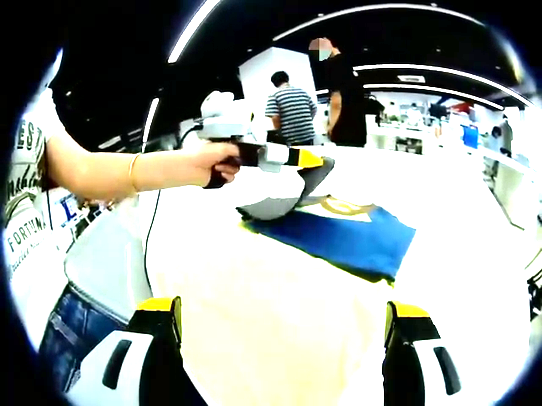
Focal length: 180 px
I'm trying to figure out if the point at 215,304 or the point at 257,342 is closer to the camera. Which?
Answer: The point at 257,342.
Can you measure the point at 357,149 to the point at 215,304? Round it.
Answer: Roughly 1.07m.
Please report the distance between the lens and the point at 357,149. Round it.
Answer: Roughly 0.96m.
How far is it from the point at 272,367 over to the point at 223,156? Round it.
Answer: Roughly 0.26m.
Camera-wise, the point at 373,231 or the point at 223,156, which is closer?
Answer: The point at 223,156.
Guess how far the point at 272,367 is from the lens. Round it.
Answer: Roughly 0.14m.
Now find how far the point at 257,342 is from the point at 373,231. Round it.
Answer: Roughly 0.26m.
